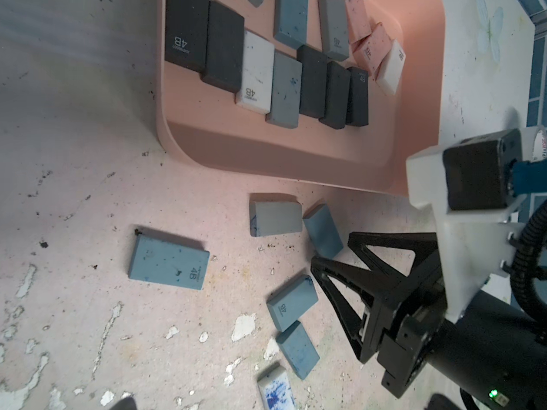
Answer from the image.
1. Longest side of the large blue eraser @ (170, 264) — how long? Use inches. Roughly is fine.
Approximately 2in.
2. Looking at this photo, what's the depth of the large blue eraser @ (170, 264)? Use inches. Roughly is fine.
The depth is 7in.
